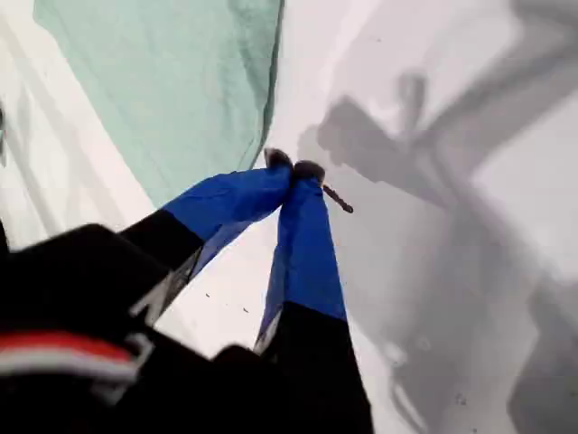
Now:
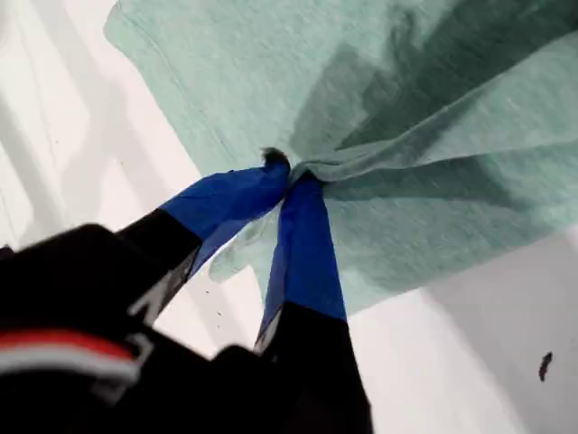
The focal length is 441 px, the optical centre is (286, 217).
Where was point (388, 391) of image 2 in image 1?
[225, 270]
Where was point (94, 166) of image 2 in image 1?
[55, 197]
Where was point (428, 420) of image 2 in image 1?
[252, 281]
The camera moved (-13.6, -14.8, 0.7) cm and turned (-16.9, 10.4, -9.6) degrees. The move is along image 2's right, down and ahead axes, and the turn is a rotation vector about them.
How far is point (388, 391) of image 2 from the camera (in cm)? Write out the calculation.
Match in image 1: (225, 270)
Lens distortion: small
With the camera's turn undone = (225, 270) rotated by (16.9, -10.4, 9.6) degrees = (142, 120)
Parallax in y = 120 - 391 = -271 px
Pixels from centre = 120 - 217 = -97 px
Depth = (focal length * move down - pixels from centre * move ahead) / parallax = (441 * (-14.8) - (-97) * 0.7) / (-271) = (-6526.8 - (-67.9)) / (-271) = -6458.9 / (-271) = 23.8 cm
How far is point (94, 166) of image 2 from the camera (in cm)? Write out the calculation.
Match in image 1: (55, 197)
Lens distortion: small
With the camera's turn undone = (55, 197) rotated by (16.9, -10.4, 9.6) degrees = (-63, -7)
Parallax in y = -7 - 166 = -173 px
Pixels from centre = -7 - 217 = -224 px
Depth = (focal length * move down - pixels from centre * move ahead) / parallax = (441 * (-14.8) - (-224) * 0.7) / (-173) = (-6526.8 - (-156.8)) / (-173) = -6370 / (-173) = 36.8 cm
